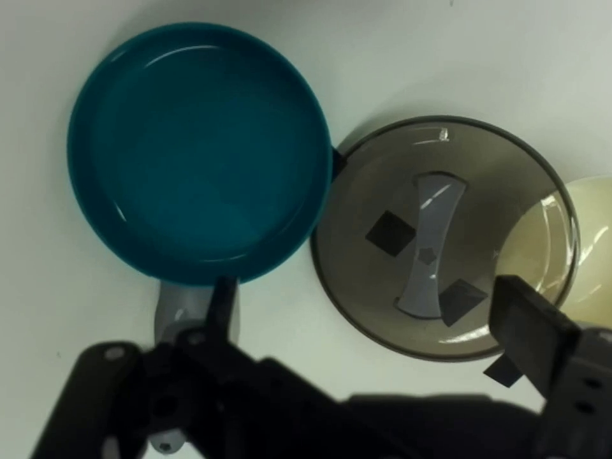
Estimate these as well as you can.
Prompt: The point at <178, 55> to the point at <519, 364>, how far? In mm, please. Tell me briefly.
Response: About 177 mm apart.

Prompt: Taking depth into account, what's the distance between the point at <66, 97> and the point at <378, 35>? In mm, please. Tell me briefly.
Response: Straight line: 146 mm.

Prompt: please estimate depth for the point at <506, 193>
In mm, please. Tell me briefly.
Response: Roughly 229 mm from the viewpoint.

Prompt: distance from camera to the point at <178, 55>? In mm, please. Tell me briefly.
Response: It's roughly 202 mm from the lens.

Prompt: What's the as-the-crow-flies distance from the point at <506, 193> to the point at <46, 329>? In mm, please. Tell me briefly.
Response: 247 mm

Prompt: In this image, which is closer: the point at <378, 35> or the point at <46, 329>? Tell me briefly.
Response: the point at <378, 35>

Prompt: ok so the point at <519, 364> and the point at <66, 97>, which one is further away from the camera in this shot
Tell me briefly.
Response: The point at <66, 97>, it's more distant.

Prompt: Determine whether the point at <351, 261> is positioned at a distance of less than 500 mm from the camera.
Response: Yes.

